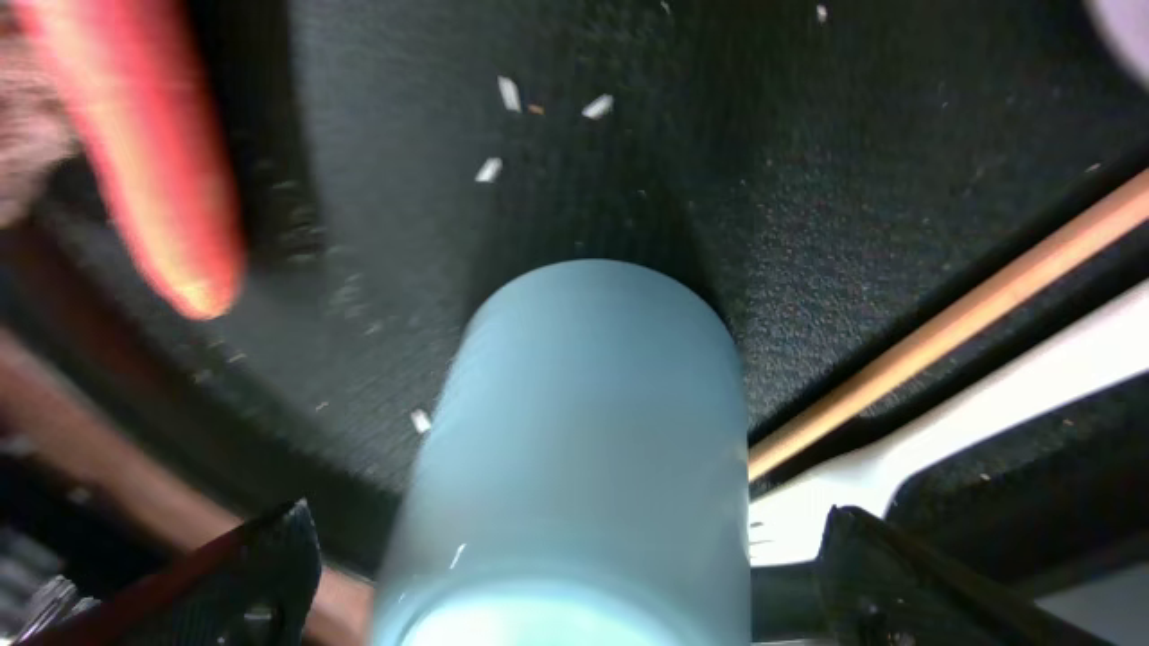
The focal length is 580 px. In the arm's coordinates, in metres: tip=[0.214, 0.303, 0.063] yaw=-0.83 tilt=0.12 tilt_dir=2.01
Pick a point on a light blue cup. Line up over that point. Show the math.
Light blue cup: pixel (568, 541)
Spot straight below the gripper: (567, 535)
Gap right in the picture ~ 0.000 m
Gap up in the picture ~ 0.000 m
Picture right, in the arm's axes = (cos(yaw), sin(yaw)) = (cos(-0.83), sin(-0.83)) = (0.675, -0.738)
Picture up, in the arm's axes = (-sin(yaw), cos(yaw)) = (0.738, 0.675)
Move = gap right * picture right + gap up * picture up = 0.000 * (0.675, -0.738) + 0.000 * (0.738, 0.675) = (0.000, 0.000) m
New position = tip + move = (0.214, 0.303) + (0.000, 0.000) = (0.214, 0.303) m
Distance to move = sqrt(0.000**2 + 0.000**2) = 0.000 m
Already lined up (within 0.02 m)? 0.000 < 0.02, so yes
